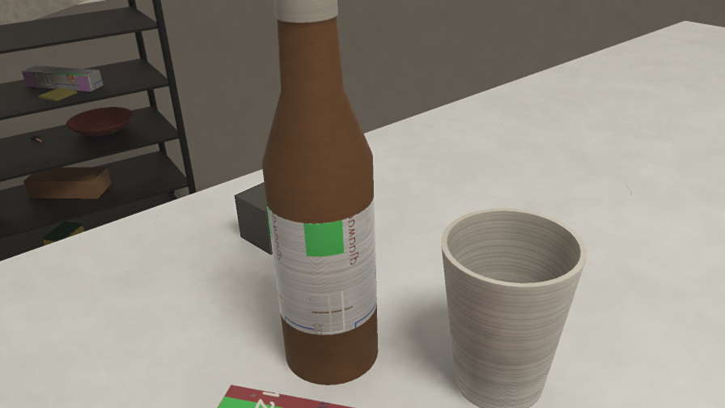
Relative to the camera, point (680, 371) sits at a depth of thirty-eight centimetres.
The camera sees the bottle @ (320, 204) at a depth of thirty-two centimetres.
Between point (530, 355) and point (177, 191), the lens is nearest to point (530, 355).
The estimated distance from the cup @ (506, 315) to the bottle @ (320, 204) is eleven centimetres.
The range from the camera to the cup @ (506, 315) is thirty-one centimetres.
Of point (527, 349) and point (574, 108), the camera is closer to point (527, 349).
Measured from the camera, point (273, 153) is thirty-two centimetres away.
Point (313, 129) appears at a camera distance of thirty-one centimetres.
